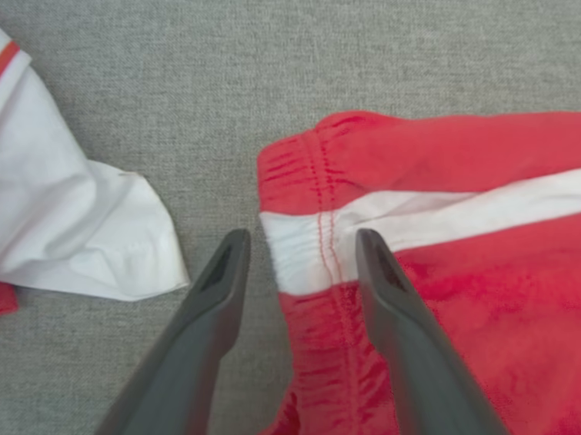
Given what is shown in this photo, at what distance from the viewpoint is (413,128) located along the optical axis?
11.0 cm

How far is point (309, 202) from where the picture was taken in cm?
10.8

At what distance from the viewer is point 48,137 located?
4.19 inches

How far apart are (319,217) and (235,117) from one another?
0.057 m

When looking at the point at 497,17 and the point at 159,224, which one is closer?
the point at 159,224

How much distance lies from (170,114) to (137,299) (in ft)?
0.224

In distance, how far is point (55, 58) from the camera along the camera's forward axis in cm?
14.4

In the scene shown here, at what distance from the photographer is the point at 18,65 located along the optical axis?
11.5 cm

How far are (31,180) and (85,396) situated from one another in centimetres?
7.8

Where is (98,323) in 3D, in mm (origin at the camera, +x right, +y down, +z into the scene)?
(-67, 37, 131)

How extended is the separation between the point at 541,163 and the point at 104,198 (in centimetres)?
13.7

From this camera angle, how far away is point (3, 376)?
12.9cm

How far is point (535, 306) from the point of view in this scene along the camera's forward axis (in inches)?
4.53

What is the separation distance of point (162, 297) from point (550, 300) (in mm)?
127

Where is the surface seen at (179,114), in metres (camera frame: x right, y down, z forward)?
(-0.041, -0.038, 0.141)

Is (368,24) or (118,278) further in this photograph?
(368,24)

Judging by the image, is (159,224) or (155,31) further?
(155,31)

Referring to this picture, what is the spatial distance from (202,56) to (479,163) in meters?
0.106

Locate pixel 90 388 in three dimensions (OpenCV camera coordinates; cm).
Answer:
(-6.9, 5.9, 12.8)

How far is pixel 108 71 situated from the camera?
143mm

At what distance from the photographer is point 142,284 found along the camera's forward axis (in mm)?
124
